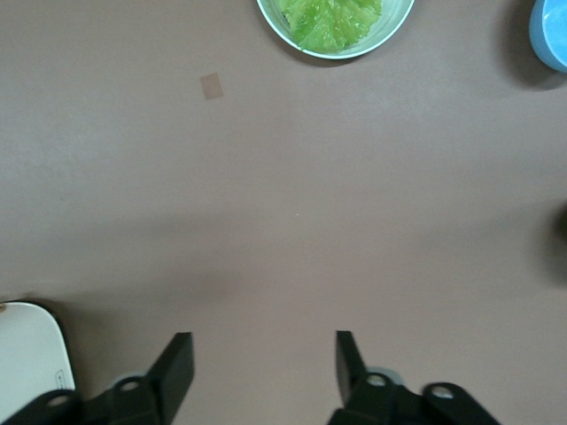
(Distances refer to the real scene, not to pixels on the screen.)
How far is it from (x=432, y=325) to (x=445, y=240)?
0.131 metres

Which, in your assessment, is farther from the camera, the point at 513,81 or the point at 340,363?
the point at 513,81

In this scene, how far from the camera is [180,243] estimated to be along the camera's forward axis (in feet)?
1.557

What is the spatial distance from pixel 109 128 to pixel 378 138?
35.3cm

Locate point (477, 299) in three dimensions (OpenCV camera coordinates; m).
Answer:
(0.282, 0.123, 0.503)

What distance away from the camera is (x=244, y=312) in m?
0.497

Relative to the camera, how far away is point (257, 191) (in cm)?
46.5

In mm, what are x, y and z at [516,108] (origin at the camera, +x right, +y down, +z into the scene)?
(306, -144, 453)

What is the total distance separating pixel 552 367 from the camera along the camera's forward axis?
1.730ft

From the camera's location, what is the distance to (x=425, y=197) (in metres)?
0.472

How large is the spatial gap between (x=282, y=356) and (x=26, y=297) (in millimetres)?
376

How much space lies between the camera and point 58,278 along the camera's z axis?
1.569ft

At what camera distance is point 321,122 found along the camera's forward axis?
1.476 ft

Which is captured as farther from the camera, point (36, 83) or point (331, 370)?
point (331, 370)

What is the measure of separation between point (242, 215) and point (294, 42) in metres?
0.227

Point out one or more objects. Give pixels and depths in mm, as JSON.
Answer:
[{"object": "green plate", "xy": [400, 22], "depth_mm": 402}]

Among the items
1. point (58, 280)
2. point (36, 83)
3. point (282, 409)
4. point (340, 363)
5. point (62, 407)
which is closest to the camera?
point (62, 407)

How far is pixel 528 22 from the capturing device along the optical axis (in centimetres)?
43.4
